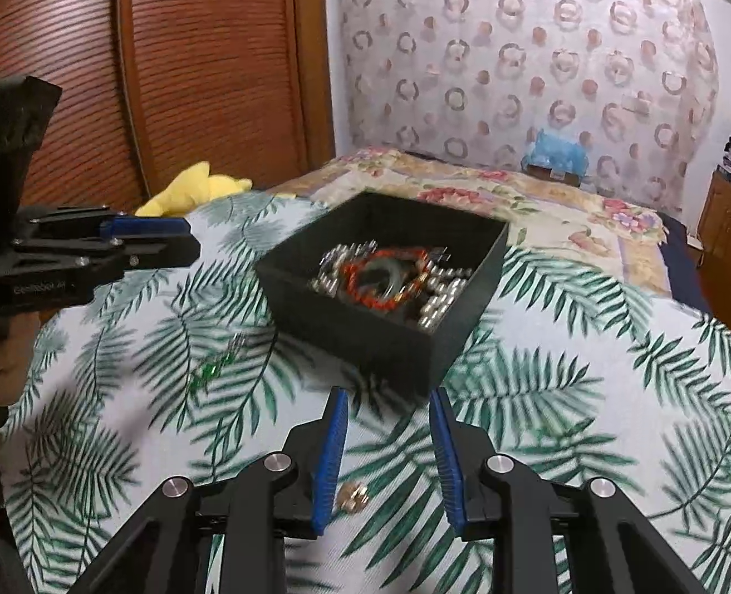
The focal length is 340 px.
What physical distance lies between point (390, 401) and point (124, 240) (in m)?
0.169

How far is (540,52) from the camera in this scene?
1.340m

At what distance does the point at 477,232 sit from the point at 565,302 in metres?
0.089

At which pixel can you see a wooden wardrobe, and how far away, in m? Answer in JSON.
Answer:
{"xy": [179, 60], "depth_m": 0.743}

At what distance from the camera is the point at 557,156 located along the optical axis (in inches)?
62.18

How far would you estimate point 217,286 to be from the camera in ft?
0.972

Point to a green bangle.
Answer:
[385, 278]

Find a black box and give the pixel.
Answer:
(463,322)

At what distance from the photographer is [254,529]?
0.055 m

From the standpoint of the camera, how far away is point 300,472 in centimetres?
7.7

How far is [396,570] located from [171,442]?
0.150 metres

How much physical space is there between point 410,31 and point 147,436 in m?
2.263

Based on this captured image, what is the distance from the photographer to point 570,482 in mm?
132

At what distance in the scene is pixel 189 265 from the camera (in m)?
0.170

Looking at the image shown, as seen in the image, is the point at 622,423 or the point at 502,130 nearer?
the point at 622,423

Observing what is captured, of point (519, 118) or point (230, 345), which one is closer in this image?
point (230, 345)

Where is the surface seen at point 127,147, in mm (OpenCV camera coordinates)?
(-695, -440, 749)

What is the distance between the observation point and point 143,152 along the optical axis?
0.776 metres

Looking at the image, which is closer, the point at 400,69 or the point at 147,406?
the point at 147,406

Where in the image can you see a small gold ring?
(353,495)

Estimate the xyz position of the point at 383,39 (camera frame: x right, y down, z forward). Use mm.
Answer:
(83, -1629, 1720)
